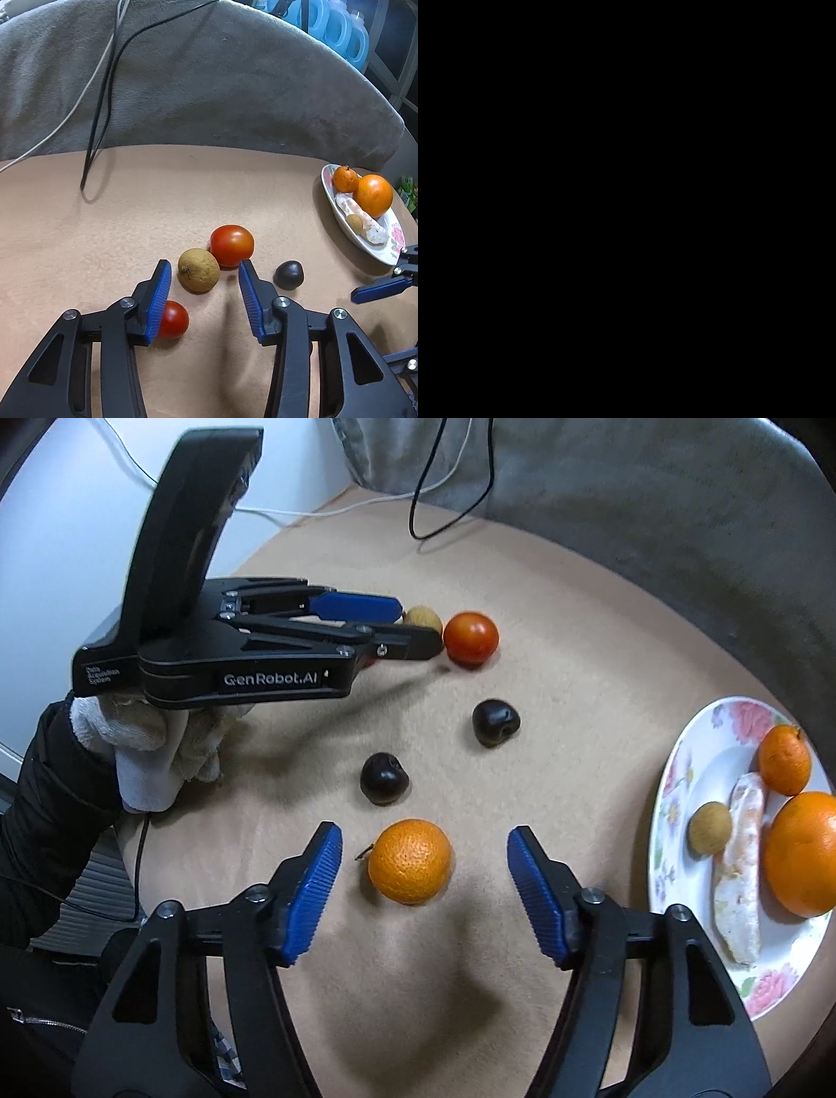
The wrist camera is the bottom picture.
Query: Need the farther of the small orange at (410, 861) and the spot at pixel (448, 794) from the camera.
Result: The spot at pixel (448, 794)
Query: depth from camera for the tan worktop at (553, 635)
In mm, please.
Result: About 185 mm
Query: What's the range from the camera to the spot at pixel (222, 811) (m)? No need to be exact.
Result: About 0.18 m
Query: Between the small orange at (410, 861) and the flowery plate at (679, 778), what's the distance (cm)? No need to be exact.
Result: About 13 cm
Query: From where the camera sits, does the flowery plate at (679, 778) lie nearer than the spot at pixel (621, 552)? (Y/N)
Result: Y
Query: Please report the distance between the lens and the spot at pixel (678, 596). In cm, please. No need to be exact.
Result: About 16 cm
